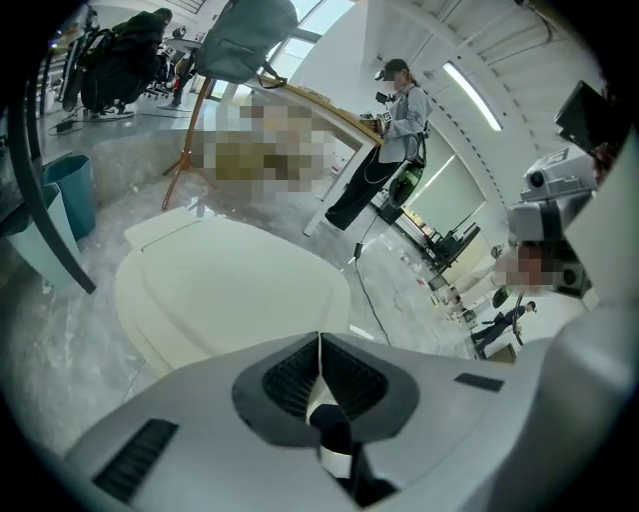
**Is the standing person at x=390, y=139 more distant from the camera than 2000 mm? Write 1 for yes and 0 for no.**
0

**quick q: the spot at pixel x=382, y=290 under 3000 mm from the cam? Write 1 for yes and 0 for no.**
1

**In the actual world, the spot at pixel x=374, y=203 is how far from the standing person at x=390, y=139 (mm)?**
2602

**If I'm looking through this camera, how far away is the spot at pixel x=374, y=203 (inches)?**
128.3

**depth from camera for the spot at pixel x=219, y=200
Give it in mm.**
818

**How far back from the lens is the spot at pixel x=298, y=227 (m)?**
1.094

